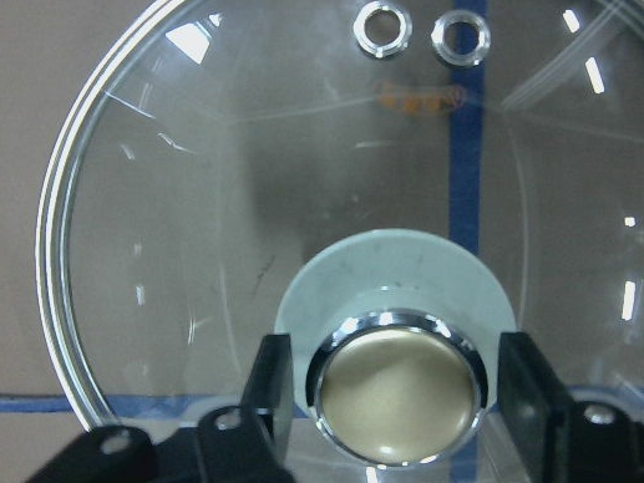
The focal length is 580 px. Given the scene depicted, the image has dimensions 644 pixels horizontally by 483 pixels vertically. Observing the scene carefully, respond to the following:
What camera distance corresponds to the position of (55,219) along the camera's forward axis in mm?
202

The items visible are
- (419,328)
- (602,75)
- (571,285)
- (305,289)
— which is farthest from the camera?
(571,285)

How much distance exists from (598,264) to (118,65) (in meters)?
0.169

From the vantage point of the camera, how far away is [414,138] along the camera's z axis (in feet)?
0.604

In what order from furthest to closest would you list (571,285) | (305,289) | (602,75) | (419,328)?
(571,285) → (602,75) → (305,289) → (419,328)

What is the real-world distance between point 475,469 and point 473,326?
0.341ft

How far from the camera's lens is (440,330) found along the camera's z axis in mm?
127

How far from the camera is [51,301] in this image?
209 millimetres

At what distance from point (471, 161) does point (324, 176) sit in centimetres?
4.8

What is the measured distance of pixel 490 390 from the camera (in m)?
0.147

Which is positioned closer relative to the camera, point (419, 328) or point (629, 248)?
point (419, 328)

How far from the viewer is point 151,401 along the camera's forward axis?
222 mm

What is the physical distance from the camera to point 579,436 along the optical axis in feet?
0.320

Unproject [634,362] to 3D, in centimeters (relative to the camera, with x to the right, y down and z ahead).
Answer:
(11.1, 4.3, 20.2)

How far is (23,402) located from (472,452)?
0.170 meters

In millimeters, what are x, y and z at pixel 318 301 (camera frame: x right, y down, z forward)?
(-1, 15, 148)

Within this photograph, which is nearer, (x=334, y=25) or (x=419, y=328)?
(x=419, y=328)

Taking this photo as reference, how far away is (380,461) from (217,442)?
4.7 centimetres

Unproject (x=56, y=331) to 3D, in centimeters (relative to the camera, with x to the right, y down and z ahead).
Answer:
(-9.4, 3.2, 21.2)

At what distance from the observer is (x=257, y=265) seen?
0.202 metres

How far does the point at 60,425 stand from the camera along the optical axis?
22.9 cm

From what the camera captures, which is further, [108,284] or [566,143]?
[108,284]
